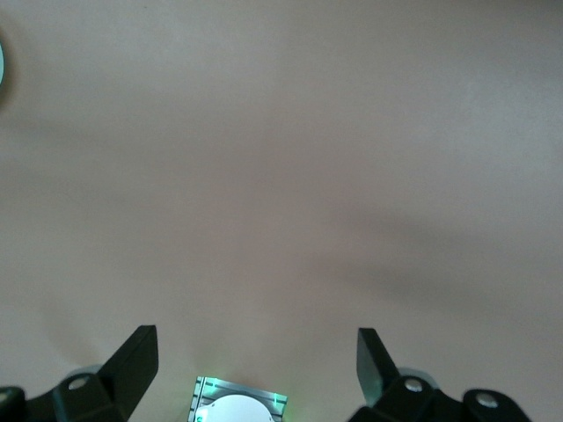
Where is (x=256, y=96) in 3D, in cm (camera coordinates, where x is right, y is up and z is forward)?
(-4.4, 18.6, 54.4)

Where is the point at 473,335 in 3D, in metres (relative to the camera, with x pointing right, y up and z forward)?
(0.365, -0.237, 0.648)

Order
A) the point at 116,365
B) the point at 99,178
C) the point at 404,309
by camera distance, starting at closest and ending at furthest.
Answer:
the point at 116,365 → the point at 99,178 → the point at 404,309

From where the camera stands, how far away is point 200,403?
727 mm

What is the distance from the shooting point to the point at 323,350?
0.673 m

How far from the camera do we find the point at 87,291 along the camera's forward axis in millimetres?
659

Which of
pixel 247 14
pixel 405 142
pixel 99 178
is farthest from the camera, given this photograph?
pixel 99 178

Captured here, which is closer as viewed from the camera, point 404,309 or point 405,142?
point 405,142

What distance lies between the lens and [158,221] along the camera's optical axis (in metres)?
0.612

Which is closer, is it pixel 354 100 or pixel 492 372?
pixel 354 100

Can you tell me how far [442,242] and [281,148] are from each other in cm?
32.7

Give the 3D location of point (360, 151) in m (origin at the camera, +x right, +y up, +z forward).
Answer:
(0.126, 0.100, 0.561)

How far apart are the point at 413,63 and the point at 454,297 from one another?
0.419 meters

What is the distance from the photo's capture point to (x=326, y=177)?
1.886 feet

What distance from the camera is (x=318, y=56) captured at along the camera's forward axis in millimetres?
523

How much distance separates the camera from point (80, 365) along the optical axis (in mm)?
710

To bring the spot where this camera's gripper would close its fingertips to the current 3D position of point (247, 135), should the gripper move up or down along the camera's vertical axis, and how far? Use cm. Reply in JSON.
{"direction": "up", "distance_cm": 18.6}

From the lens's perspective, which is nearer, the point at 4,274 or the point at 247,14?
the point at 247,14

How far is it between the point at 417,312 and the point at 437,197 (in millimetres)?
224

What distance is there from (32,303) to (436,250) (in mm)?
785

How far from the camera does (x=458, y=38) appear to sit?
50.9 centimetres

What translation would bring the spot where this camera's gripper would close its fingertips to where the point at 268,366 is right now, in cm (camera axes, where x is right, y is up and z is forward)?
(-2.0, -25.4, 52.6)

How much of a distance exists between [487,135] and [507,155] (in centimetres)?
4.8

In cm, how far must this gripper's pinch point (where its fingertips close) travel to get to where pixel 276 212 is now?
43.7

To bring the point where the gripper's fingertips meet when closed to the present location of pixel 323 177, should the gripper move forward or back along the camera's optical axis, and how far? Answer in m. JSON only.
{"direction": "forward", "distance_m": 0.411}

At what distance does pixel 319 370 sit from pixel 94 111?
2.090 ft

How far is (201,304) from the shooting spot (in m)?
0.656
